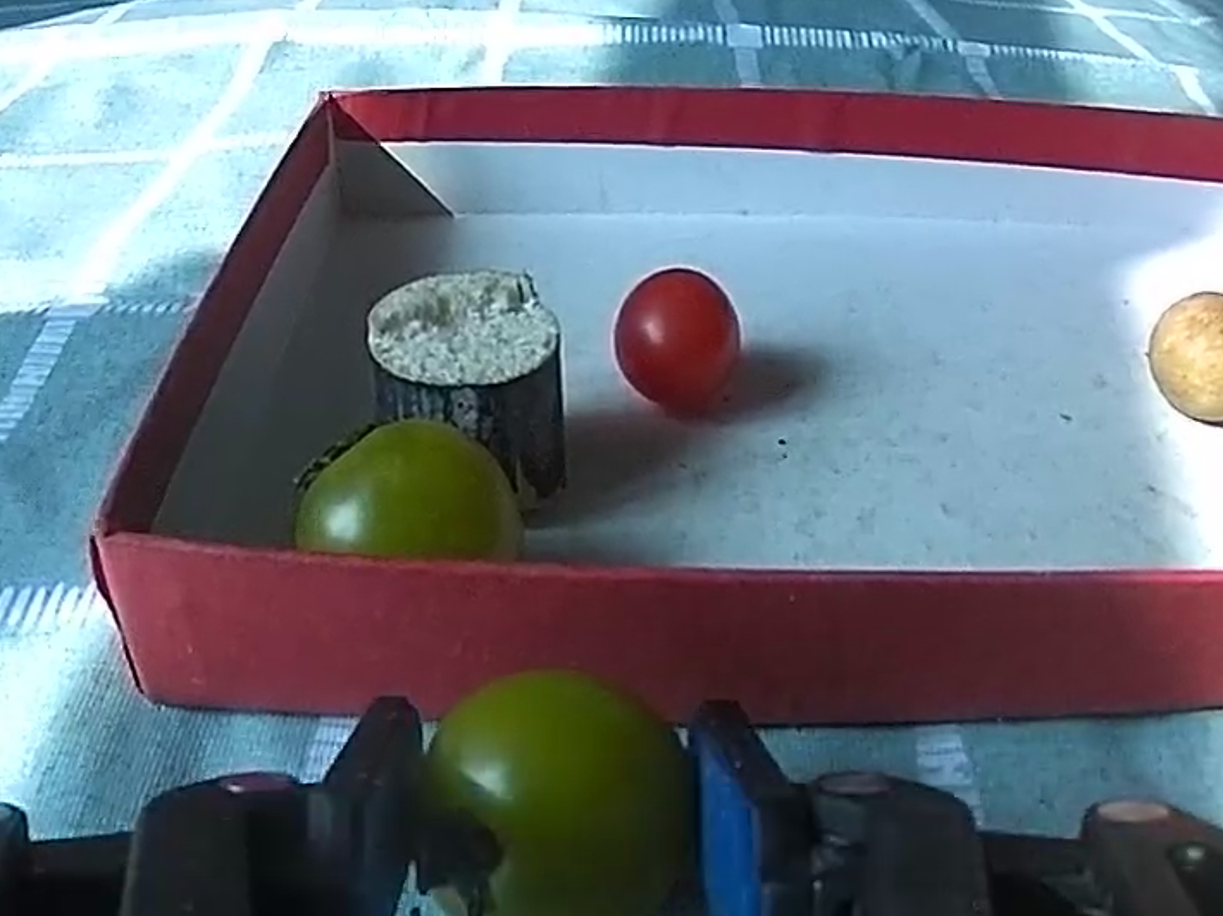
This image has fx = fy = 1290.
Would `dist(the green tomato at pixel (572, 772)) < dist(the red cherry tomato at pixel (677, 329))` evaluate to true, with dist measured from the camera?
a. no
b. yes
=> b
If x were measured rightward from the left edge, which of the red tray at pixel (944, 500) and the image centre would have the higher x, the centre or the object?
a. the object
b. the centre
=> a
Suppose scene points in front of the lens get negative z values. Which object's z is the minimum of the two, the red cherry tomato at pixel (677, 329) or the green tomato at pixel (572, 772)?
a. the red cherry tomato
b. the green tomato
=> a
